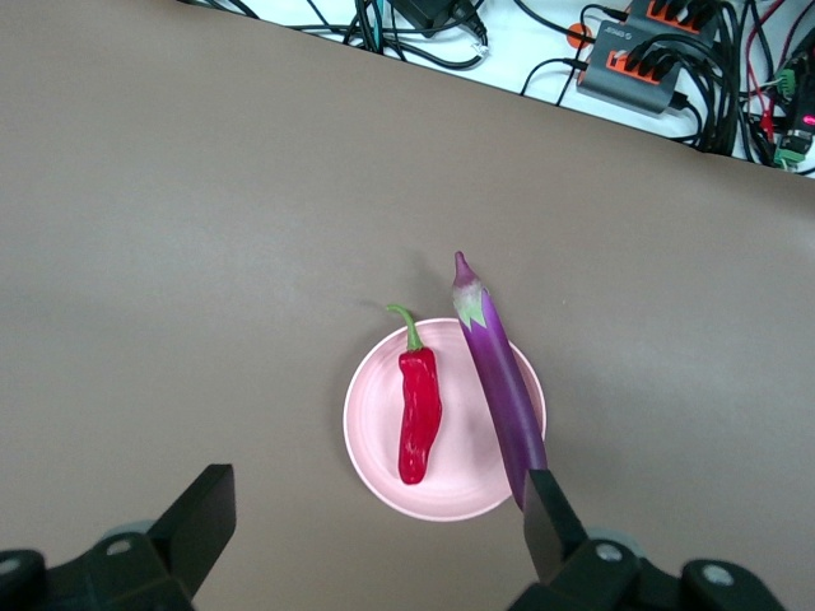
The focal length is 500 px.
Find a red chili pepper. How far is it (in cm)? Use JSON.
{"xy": [417, 363], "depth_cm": 47.4}
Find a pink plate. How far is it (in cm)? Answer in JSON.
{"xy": [465, 483], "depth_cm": 49.5}
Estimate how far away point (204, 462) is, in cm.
49.1
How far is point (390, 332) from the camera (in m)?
0.505
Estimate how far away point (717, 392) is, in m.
0.517
